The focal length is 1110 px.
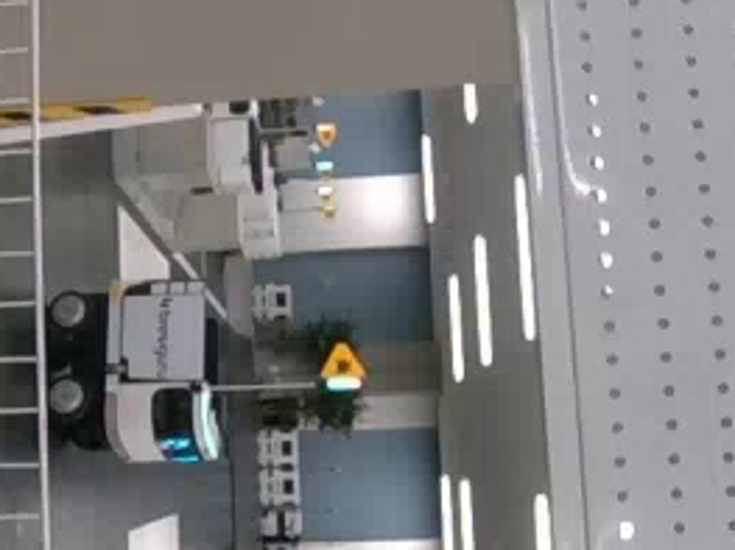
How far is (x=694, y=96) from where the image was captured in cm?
57.3

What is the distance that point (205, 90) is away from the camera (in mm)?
2302

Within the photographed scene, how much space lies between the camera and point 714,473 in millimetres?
542

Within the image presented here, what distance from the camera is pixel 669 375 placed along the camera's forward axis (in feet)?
1.797

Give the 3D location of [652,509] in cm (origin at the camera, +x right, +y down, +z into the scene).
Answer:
(13.2, 11.1, 53.6)

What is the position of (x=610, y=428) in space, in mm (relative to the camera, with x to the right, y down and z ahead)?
(113, 74, 541)

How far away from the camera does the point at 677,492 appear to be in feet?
1.767

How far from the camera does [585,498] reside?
1.753ft

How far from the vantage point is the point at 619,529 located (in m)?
0.533

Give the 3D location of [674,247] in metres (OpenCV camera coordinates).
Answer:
(0.145, -0.012, 0.559)

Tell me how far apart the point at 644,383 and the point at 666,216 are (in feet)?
0.270

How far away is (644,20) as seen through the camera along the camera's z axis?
578 mm

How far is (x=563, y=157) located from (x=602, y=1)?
0.271 feet

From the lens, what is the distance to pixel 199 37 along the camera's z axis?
202.7cm
